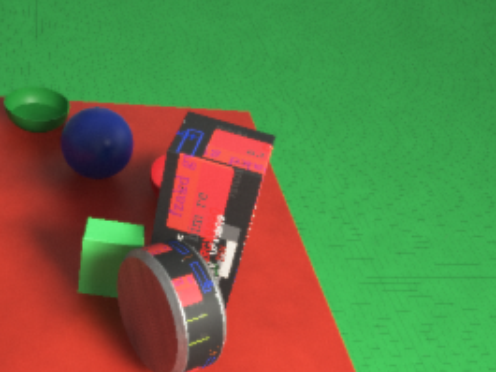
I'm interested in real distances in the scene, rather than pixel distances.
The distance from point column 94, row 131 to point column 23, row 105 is 13.5 centimeters.
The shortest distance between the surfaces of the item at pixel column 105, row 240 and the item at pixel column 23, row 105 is 17.2 centimeters.
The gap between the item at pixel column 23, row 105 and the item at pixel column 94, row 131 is 3.2 centimeters.
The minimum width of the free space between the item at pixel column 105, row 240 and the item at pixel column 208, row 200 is 0.5 centimeters.
